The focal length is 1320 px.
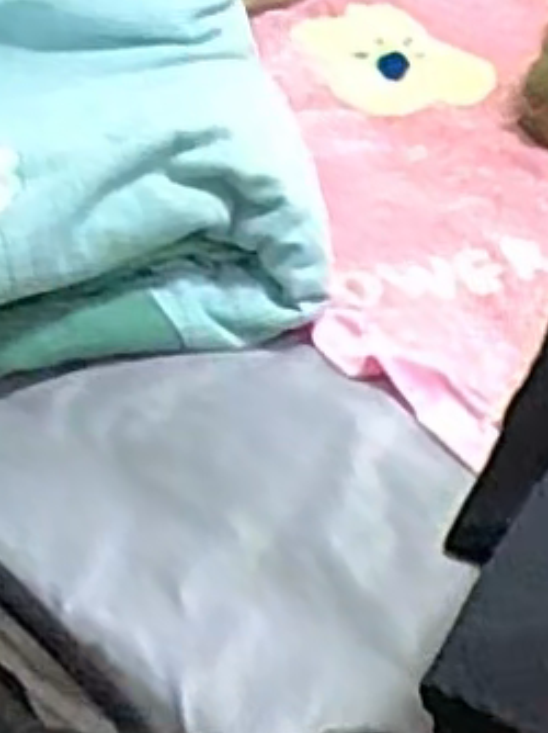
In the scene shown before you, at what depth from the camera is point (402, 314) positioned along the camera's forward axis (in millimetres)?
688

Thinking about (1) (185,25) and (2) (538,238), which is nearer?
(2) (538,238)

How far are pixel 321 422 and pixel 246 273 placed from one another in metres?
0.097

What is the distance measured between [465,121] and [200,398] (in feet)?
0.956

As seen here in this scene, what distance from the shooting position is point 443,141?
0.817m

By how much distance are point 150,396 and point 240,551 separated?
101mm

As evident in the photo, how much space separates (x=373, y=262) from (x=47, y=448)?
0.228m

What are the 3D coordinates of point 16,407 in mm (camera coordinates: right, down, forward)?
(-127, 20, 647)

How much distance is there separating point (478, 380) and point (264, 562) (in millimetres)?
144

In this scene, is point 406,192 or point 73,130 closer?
point 73,130

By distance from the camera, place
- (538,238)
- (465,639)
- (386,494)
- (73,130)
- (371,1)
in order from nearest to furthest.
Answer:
(465,639) < (386,494) < (73,130) < (538,238) < (371,1)

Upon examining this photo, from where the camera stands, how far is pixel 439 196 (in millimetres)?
779

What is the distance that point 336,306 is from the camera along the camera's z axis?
0.681 metres

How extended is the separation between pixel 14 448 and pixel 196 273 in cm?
13.5

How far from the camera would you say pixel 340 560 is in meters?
0.590

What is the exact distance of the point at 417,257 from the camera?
753 millimetres

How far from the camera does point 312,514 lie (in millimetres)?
604

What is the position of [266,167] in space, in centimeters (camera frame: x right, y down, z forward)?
(-0.4, -9.8, 65.4)

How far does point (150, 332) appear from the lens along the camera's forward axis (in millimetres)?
666

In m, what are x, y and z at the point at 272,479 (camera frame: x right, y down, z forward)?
(0.000, 0.053, 0.618)

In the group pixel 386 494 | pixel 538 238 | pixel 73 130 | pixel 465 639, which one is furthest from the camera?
pixel 538 238

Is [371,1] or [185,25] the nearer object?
[185,25]

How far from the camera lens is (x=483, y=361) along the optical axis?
66.4 cm
